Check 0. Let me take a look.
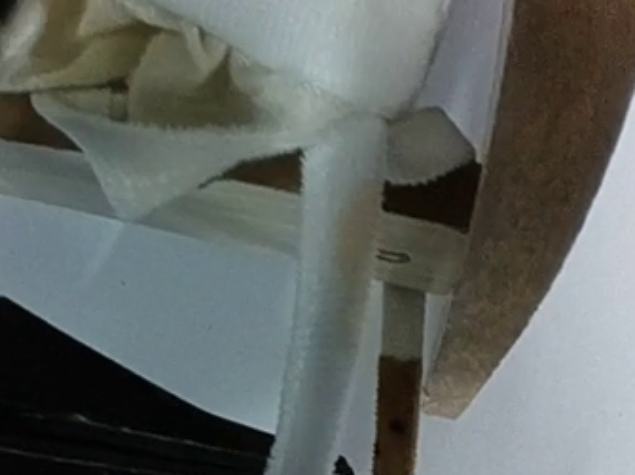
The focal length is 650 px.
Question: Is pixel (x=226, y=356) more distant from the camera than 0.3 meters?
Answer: no

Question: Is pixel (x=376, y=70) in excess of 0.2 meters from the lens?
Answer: no

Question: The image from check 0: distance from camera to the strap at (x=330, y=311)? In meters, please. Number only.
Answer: 0.083

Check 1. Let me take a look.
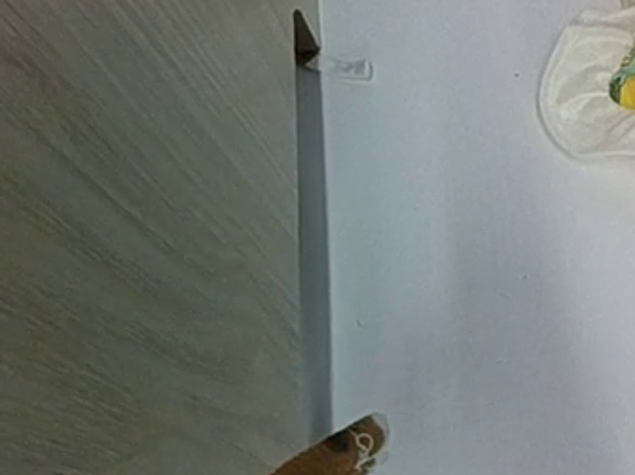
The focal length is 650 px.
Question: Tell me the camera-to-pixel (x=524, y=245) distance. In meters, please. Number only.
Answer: 0.295

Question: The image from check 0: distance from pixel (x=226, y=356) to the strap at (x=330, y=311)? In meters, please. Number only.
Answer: 0.151

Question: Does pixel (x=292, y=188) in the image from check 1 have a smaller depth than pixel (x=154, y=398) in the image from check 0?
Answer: no

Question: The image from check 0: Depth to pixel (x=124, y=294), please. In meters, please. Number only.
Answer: 0.241

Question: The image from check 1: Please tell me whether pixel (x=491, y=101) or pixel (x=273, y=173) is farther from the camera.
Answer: pixel (x=491, y=101)

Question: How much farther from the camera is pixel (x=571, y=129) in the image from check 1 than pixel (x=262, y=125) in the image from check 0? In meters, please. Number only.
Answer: 0.211

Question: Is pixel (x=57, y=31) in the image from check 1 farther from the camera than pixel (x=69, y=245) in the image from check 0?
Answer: no

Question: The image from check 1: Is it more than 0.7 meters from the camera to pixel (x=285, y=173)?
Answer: no

